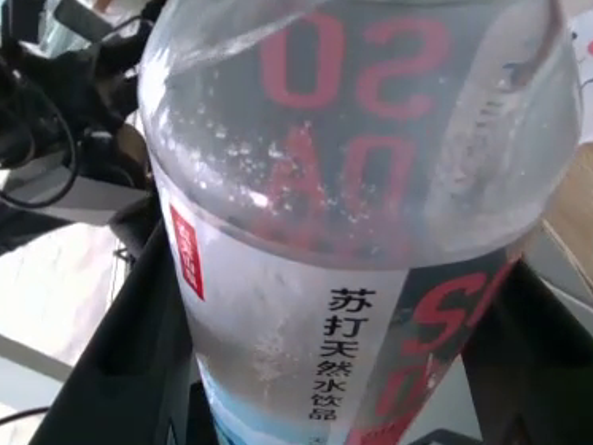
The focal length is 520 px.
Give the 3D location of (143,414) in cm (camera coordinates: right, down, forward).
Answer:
(-2.1, 2.7, 7.1)

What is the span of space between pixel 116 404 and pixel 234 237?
31mm

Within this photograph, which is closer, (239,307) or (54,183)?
(239,307)

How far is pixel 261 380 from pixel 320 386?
1.0 cm

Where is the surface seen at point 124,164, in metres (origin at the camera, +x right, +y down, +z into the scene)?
(-0.171, -0.058, 0.514)

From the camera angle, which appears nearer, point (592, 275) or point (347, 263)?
point (347, 263)

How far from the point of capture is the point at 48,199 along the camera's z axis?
479 millimetres

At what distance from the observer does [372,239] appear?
0.063 m

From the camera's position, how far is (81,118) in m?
0.488

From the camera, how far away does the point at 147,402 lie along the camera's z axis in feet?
0.239

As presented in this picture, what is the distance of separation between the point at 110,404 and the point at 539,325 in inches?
2.72

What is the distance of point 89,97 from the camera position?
0.485 meters

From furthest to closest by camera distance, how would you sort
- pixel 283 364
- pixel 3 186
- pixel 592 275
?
pixel 3 186 > pixel 592 275 > pixel 283 364

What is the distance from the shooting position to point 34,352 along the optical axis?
6.813 feet

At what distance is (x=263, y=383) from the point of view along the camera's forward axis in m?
0.089

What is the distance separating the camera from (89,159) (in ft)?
1.636

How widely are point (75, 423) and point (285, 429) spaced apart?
0.144ft
